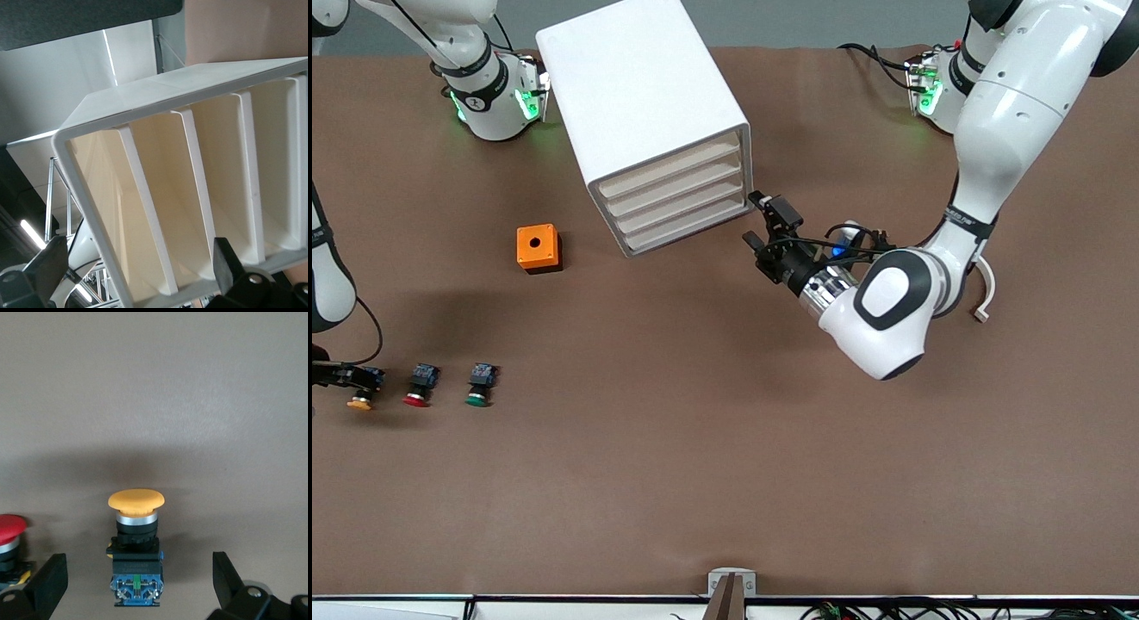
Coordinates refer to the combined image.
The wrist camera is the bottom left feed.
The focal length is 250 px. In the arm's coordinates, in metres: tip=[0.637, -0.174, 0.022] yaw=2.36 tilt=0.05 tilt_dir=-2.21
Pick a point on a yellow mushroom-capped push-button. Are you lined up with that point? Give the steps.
Yellow mushroom-capped push-button: pixel (135, 547)
Spot straight below the gripper: (140, 550)
Gap right in the image ~ -0.004 m
Gap up in the image ~ 0.002 m
Image right, in the arm's axes = (cos(yaw), sin(yaw)) = (cos(2.36), sin(2.36)) = (-0.710, 0.704)
Image up, in the arm's axes = (-sin(yaw), cos(yaw)) = (-0.704, -0.710)
Move = gap right * image right + gap up * image up = -0.004 * (-0.710, 0.704) + 0.002 * (-0.704, -0.710) = (0.001, -0.004) m
Target = tip + move = (0.637, -0.174) + (0.001, -0.004) = (0.638, -0.178) m
Length of the move = sqrt(0.001**2 + (-0.004)**2) = 0.004 m
Lined up (within 0.02 m)? 0.004 < 0.02, so yes
